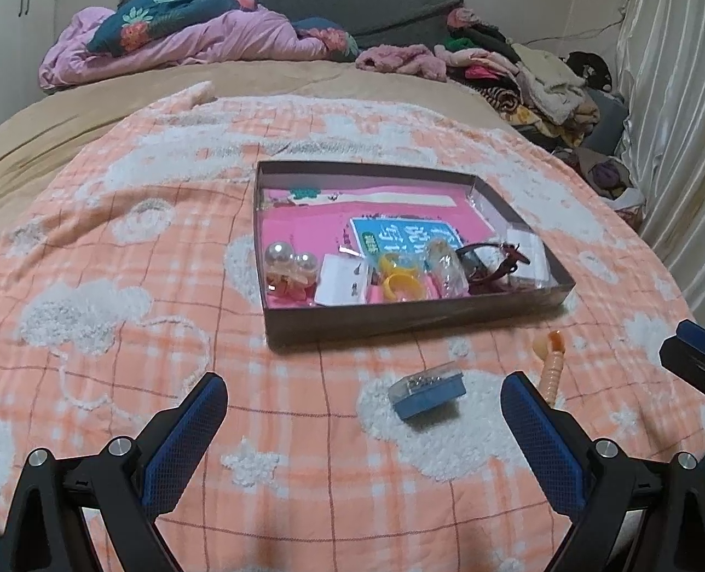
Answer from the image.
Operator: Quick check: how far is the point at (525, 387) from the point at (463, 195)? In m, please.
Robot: 0.405 m
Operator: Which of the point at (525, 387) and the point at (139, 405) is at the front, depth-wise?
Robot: the point at (525, 387)
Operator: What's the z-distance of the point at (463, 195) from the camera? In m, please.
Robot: 0.452 m
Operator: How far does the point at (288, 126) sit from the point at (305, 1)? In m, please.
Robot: 1.598 m
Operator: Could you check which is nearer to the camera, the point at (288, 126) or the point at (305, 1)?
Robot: the point at (288, 126)
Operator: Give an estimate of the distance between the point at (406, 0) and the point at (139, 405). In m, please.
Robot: 2.232 m
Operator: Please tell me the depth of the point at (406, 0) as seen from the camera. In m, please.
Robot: 1.450 m
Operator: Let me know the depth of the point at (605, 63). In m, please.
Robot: 1.308 m
